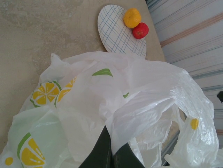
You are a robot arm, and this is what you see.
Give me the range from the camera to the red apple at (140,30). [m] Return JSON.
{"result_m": 0.526}
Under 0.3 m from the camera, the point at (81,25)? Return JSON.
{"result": false}
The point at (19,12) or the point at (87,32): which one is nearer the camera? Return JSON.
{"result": "point at (19,12)"}
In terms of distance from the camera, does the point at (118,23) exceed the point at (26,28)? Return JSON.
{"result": true}
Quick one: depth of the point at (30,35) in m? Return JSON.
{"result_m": 0.314}
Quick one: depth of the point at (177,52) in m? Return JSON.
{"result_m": 0.719}
